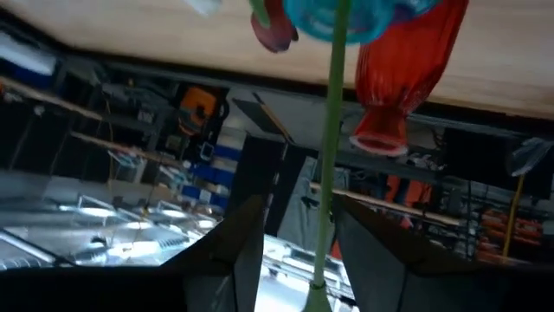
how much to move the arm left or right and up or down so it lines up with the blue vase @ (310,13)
3 mm right; 72 mm up
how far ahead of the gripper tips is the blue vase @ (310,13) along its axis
30 mm
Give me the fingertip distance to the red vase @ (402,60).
117 mm
